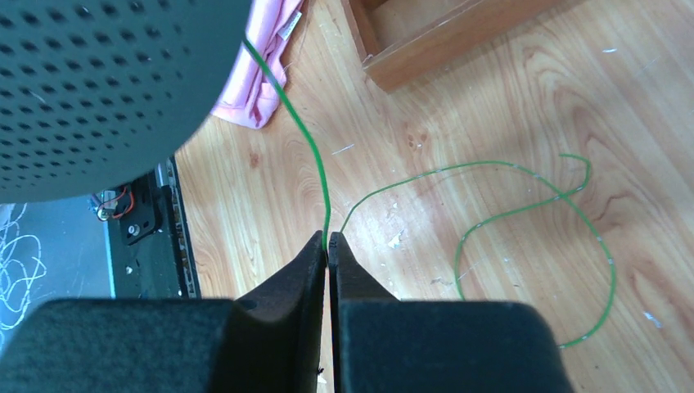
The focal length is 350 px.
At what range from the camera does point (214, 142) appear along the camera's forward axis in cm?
39.9

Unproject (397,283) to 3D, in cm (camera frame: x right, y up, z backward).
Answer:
(4.1, -6.9, -27.2)

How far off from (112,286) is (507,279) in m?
0.469

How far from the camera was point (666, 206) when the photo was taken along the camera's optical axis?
0.659ft

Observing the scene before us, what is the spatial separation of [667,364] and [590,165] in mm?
117

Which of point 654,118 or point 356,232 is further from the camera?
point 356,232

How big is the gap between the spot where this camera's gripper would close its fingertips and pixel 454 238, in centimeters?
13.8

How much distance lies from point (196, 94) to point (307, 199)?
0.254 metres

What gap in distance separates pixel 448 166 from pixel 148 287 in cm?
37.1

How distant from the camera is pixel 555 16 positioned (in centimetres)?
24.3

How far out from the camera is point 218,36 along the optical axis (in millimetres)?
61

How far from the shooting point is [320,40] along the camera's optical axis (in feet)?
1.128

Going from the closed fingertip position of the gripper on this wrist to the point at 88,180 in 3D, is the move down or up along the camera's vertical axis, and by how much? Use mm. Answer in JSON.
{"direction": "up", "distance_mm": 23}

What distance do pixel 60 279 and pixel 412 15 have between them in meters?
0.596

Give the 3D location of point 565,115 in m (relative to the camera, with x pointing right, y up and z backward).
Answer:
(0.147, 0.052, -0.232)

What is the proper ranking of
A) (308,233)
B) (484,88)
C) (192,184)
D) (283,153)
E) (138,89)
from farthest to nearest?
(192,184), (283,153), (308,233), (484,88), (138,89)

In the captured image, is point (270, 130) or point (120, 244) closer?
point (270, 130)

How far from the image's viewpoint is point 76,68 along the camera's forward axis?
0.064 m

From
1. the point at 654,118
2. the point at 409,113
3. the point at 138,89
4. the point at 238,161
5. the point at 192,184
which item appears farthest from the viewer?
the point at 192,184

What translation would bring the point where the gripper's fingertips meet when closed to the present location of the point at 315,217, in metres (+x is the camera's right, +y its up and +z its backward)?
(-0.020, -0.001, -0.169)

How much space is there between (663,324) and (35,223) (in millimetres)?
798

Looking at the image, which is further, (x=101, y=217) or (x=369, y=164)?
(x=101, y=217)

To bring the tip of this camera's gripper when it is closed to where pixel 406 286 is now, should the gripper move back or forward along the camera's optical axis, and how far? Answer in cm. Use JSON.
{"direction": "forward", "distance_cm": 12.0}

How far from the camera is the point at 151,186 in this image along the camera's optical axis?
0.438 m

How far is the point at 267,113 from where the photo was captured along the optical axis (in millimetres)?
351

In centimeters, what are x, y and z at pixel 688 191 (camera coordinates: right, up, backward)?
(19.5, 0.1, -19.7)

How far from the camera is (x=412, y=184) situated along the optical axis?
0.277 m
